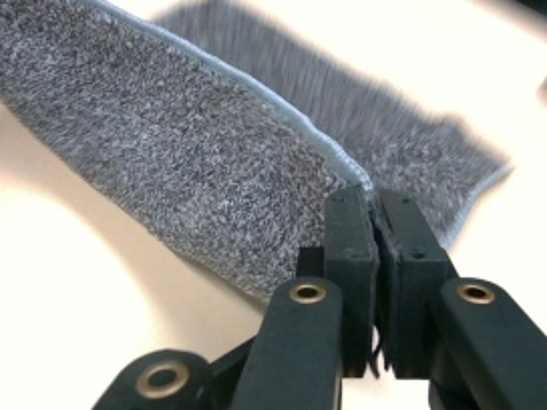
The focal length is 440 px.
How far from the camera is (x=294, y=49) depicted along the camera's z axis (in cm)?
34.7

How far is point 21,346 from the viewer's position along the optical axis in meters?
0.205

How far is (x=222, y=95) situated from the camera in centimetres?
18.8

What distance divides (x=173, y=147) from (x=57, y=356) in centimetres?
10.4

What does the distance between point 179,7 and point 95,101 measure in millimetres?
188

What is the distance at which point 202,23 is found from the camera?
0.353m

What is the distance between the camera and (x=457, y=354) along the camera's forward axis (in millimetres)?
61

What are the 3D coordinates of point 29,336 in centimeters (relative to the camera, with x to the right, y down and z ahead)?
(-10.6, 5.8, 20.7)

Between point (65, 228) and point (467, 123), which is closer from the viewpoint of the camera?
point (65, 228)

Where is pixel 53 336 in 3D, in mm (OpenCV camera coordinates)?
(-96, 58, 208)

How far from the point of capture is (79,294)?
0.220 m

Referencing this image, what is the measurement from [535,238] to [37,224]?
28.8 centimetres

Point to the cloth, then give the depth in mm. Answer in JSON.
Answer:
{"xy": [153, 155], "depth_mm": 203}

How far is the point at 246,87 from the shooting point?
18.3 centimetres

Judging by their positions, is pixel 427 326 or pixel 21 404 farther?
pixel 21 404

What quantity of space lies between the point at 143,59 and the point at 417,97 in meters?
0.212

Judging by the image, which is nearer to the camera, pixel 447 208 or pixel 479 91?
pixel 447 208

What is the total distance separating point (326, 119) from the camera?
0.301 meters
